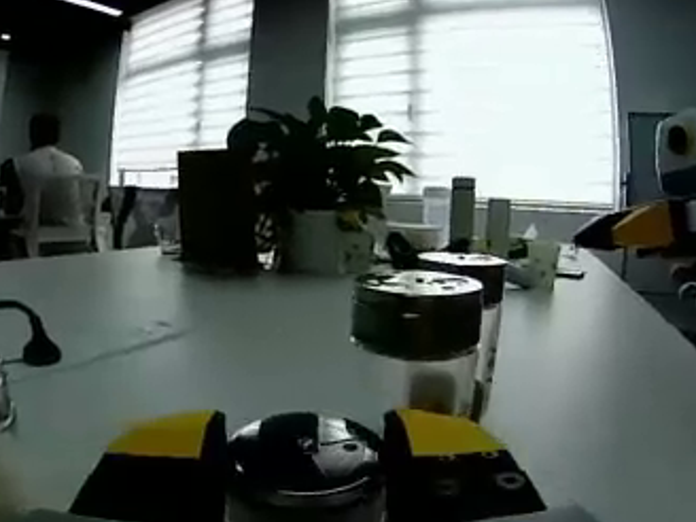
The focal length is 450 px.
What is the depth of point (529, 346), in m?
0.43
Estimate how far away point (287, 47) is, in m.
2.90
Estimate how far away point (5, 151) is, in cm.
417.4
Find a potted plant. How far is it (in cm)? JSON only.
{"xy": [325, 168], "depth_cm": 90.5}
